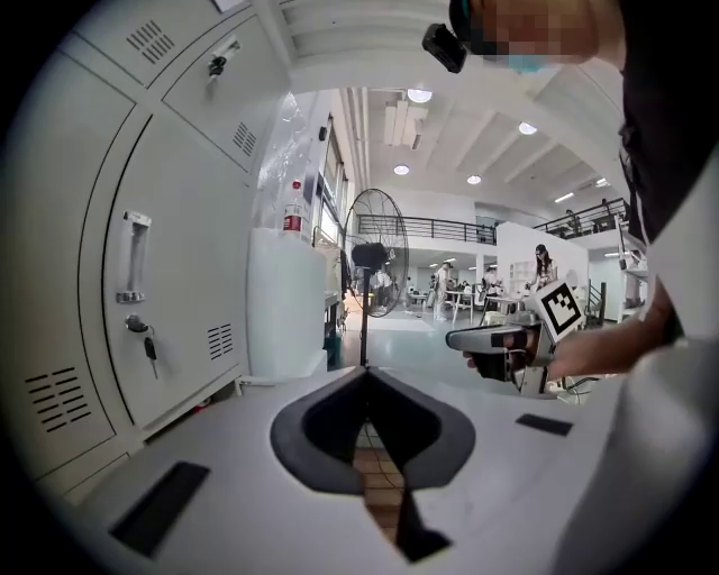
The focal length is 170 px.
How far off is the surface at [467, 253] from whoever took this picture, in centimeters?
533.2

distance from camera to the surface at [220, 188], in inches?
9.8

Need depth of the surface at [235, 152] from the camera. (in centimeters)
25.9

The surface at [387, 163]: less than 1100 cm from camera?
yes

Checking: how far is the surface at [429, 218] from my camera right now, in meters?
5.416

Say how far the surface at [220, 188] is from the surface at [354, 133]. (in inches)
182.8

